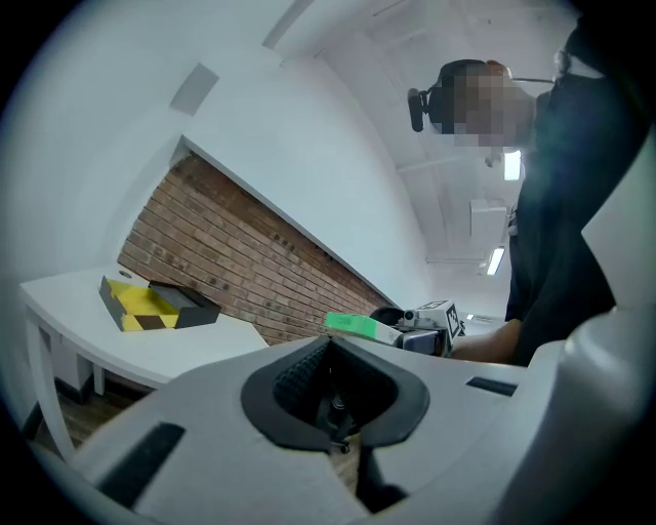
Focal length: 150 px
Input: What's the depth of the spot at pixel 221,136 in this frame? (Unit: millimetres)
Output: approx. 577 millimetres
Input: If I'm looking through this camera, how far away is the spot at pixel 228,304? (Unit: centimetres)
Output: approx. 78.3 centimetres
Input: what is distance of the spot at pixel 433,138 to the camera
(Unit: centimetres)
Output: approx. 144.3 centimetres
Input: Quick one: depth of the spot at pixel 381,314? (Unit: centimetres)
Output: approx. 78.0 centimetres
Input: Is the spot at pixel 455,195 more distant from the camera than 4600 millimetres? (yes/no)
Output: no
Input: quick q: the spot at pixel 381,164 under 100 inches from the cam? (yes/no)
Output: yes
